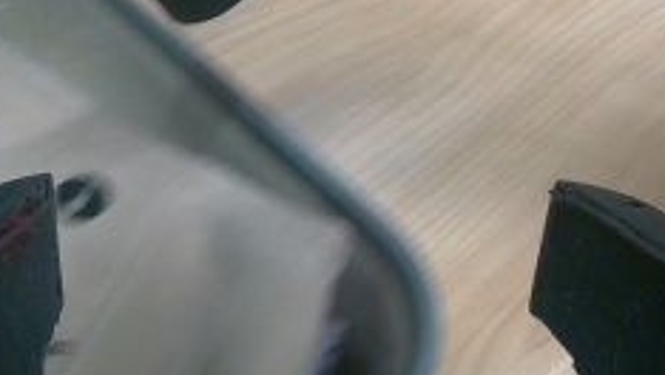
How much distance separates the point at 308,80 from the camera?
0.325m

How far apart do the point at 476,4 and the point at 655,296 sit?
1.077ft

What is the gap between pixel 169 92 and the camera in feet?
0.703

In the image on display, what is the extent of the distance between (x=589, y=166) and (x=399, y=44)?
0.381 ft

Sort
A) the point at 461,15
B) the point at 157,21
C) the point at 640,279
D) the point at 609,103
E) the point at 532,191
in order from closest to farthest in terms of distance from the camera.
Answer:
the point at 640,279
the point at 157,21
the point at 532,191
the point at 609,103
the point at 461,15

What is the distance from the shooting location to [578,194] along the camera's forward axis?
0.327 feet

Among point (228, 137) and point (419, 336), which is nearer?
point (419, 336)

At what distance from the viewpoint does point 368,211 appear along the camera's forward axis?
0.558 feet

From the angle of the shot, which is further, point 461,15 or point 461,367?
point 461,15

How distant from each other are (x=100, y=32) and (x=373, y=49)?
161 millimetres

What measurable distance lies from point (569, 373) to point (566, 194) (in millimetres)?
173

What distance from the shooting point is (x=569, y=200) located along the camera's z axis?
0.100 metres

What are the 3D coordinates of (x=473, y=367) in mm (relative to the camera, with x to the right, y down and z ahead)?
(52, 69, 244)

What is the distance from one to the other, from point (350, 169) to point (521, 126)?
95 mm

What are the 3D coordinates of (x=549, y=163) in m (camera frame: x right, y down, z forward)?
(0.103, -0.011, 0.315)

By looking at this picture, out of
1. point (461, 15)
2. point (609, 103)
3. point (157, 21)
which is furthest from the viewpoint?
point (461, 15)

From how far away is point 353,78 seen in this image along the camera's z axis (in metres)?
0.330

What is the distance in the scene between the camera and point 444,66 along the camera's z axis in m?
0.346

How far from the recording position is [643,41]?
38.4cm

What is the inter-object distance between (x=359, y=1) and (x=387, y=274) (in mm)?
246

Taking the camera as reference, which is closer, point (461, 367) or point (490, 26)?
point (461, 367)

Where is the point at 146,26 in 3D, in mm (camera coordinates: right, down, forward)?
(-65, -56, 210)

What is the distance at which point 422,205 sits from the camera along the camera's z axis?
0.942 feet
